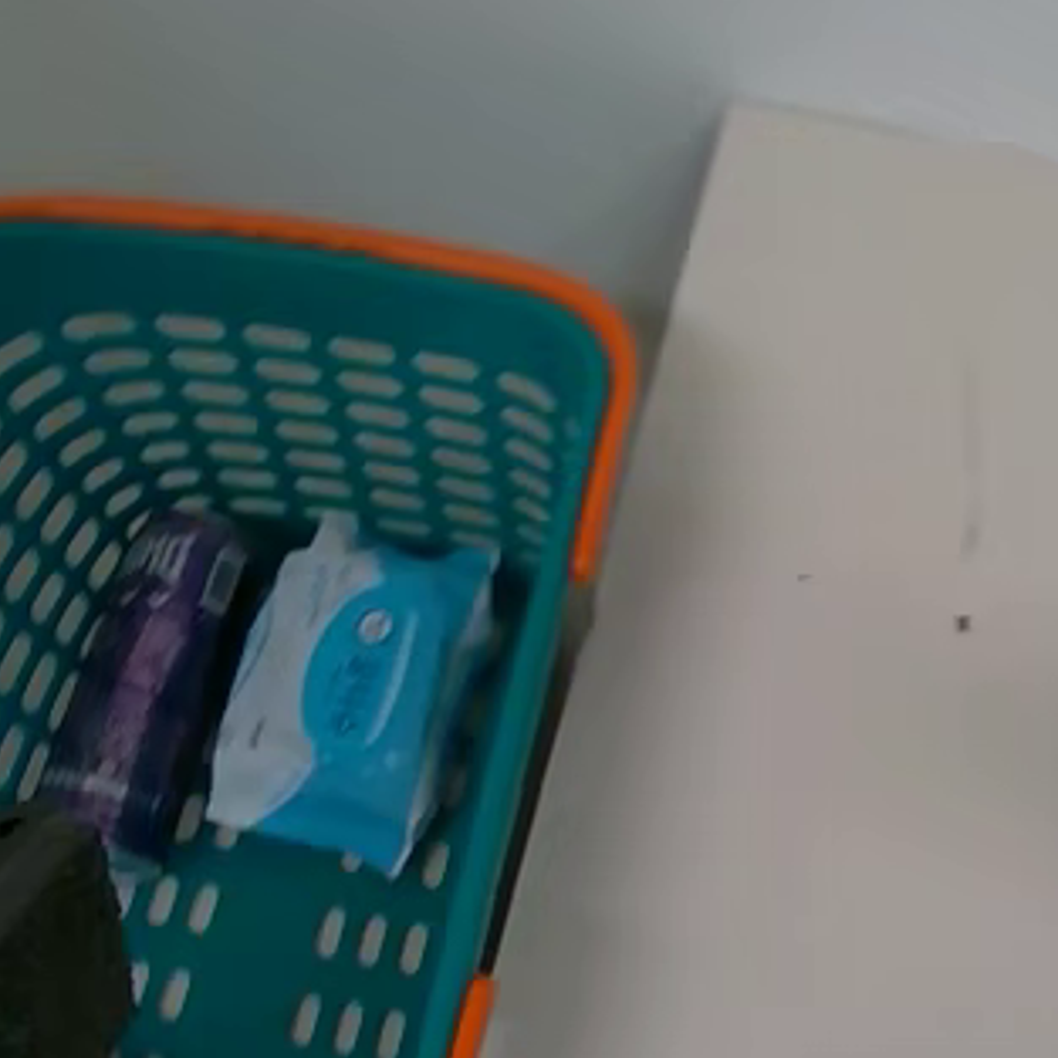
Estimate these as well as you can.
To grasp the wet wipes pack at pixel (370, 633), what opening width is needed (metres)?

0.093

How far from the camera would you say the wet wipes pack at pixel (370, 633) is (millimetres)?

564

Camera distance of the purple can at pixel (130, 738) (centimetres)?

53.7

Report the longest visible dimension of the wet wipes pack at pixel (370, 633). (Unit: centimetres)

13.4

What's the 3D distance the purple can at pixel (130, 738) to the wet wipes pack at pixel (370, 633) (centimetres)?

10.6

